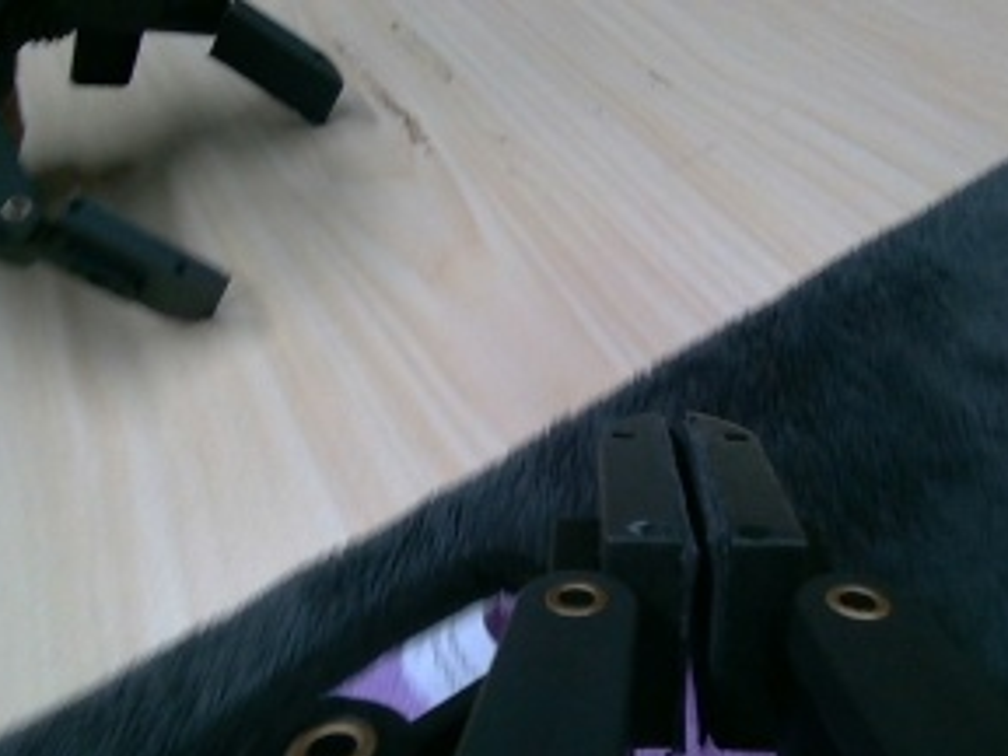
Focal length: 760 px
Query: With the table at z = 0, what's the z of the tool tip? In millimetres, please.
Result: 52mm
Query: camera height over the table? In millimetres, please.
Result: 148mm
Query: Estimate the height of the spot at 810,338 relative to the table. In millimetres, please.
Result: 18mm
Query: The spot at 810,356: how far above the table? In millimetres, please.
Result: 17mm
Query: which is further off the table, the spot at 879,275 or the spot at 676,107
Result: The spot at 879,275
